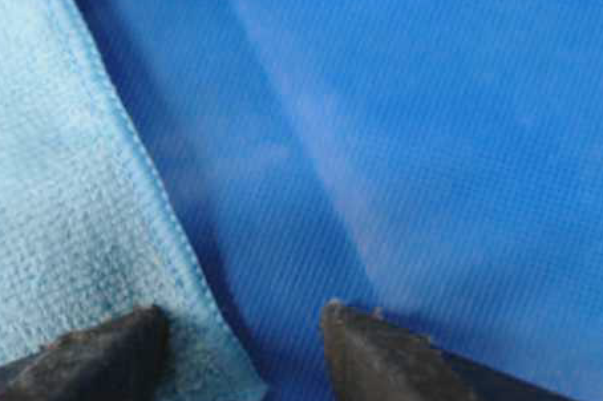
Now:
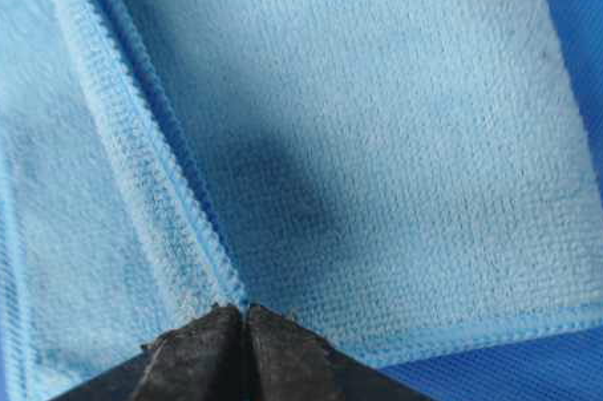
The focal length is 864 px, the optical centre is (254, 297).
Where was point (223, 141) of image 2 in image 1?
out of view
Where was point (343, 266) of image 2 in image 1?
out of view
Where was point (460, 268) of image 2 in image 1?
out of view
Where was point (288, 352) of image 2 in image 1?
on the gripper
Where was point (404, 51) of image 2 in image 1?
out of view
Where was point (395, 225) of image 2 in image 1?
out of view
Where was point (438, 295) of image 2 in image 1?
out of view
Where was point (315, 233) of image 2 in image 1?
out of view
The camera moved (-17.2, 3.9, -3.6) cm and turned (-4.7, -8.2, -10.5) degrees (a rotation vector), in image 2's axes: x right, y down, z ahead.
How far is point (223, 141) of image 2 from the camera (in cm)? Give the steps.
In image 1: out of view, so can't triangulate
Estimated depth ≈ 20.0 cm
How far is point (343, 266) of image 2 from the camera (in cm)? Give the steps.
In image 1: out of view, so can't triangulate
Estimated depth ≈ 19.5 cm
